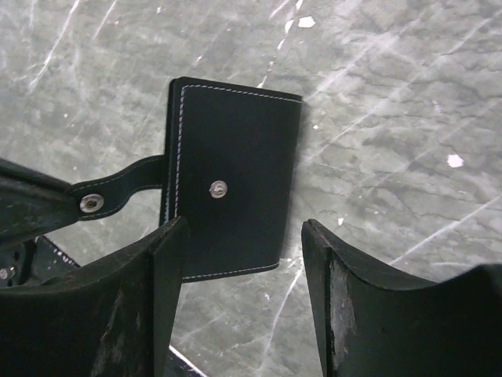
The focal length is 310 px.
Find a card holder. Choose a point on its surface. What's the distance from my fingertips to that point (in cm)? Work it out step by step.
Where the fingertips would meet: pixel (250, 221), depth ≈ 14.9 cm
Card holder: pixel (232, 133), depth ≈ 15.6 cm
Forward = object depth − fingertip depth = 15.6 − 14.9 = 0.7 cm
Right of the fingertips ≈ -0.9 cm
Down from the fingertips ≈ -4.3 cm
Total distance = √(forward² + right² + down²) = √(0.7² + (-0.9)² + (-4.3)²) = 4.4 cm
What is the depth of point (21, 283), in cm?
30.3
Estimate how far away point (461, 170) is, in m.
0.160
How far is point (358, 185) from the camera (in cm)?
18.0
